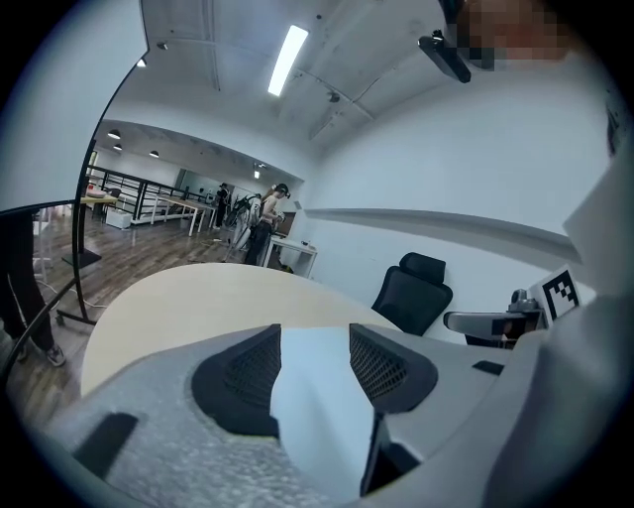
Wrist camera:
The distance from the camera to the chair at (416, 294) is 91 centimeters.
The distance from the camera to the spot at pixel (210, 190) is 412 centimeters.
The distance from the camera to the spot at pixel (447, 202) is 82 centimeters.
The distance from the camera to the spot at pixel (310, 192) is 325 centimeters.
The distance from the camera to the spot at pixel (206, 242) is 307 centimeters.
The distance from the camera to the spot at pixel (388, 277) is 114 centimeters.
